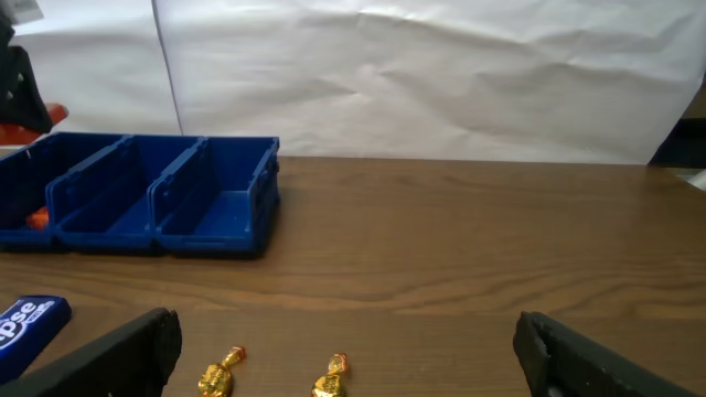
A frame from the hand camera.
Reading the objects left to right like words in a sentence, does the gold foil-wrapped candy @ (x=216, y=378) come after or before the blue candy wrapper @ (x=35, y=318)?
After
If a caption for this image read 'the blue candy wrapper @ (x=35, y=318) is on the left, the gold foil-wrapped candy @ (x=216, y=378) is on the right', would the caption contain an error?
No
